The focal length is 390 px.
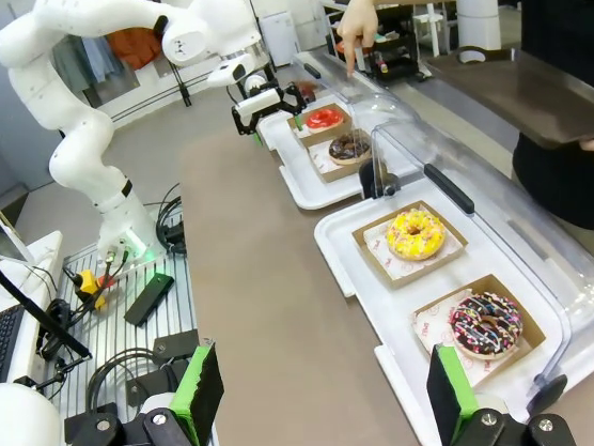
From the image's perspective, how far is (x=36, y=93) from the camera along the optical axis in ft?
2.250

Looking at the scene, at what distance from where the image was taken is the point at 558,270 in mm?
307

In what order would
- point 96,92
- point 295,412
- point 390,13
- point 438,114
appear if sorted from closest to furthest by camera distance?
point 295,412 → point 438,114 → point 390,13 → point 96,92

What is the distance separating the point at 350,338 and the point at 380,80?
3031 mm

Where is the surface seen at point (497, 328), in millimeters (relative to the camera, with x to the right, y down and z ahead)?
(249, 129, 423)

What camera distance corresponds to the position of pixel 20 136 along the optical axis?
10.718 feet

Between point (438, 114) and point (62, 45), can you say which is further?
point (62, 45)

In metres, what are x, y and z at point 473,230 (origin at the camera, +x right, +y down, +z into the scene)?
(0.294, 0.010, 0.598)

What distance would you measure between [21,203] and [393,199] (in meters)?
4.300

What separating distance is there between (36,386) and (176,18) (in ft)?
2.786

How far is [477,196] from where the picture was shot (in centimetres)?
40.0

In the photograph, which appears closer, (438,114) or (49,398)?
(49,398)

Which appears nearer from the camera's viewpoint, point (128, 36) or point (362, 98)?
point (362, 98)

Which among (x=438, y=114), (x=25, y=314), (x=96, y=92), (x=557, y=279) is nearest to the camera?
(x=557, y=279)

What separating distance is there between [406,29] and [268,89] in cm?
291.8

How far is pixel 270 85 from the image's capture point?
0.665 metres

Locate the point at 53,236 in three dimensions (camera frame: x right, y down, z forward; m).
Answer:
(-0.832, 0.037, 1.142)

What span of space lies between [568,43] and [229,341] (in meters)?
0.708

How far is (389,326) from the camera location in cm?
51.4

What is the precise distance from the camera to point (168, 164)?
285.1cm

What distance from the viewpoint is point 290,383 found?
0.494 meters

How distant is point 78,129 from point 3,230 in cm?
32.8

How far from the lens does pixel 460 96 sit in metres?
2.706
